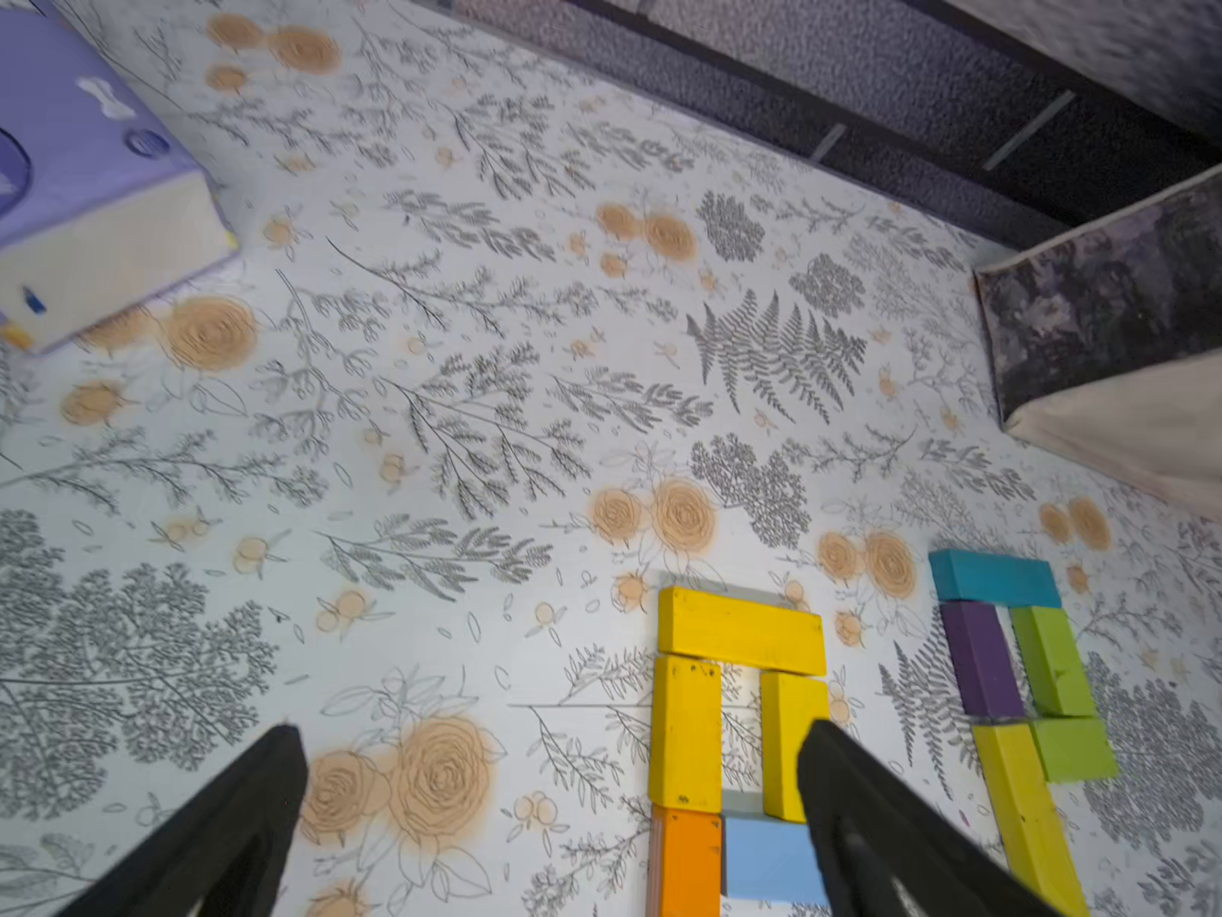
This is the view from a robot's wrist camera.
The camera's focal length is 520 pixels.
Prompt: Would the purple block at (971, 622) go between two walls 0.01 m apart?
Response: No.

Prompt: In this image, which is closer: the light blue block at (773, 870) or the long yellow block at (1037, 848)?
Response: The light blue block.

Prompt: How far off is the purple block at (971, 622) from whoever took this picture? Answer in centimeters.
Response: 31 cm.

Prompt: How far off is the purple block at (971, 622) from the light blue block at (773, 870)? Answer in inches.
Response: 8 in.

